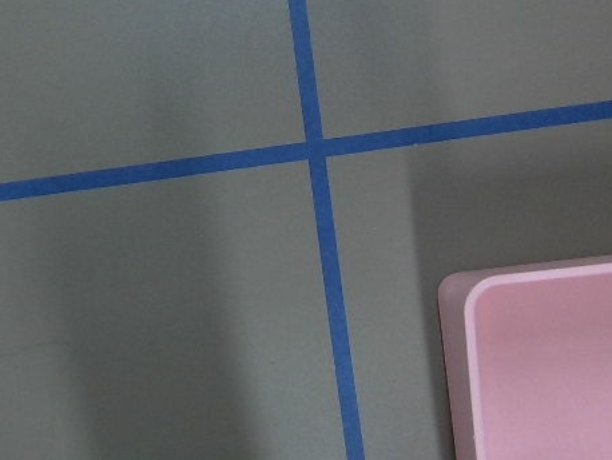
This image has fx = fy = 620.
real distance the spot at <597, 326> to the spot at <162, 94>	278 millimeters.
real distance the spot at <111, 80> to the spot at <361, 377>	221 millimeters.
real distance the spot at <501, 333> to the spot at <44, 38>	309 millimeters.
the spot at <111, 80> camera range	351 millimeters.
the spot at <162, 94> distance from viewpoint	351 millimeters.
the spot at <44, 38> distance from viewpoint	351 millimeters.
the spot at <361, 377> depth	354 millimeters.
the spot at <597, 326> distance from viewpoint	346 millimeters.
